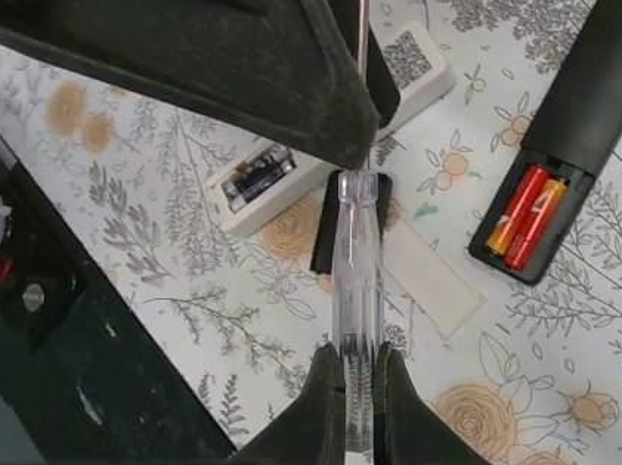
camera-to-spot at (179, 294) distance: 14.3 in
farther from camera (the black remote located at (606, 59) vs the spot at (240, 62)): the black remote located at (606, 59)
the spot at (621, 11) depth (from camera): 9.9 in
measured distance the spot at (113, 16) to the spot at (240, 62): 1.0 in
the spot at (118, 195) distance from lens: 15.9 in
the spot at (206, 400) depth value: 13.4 in
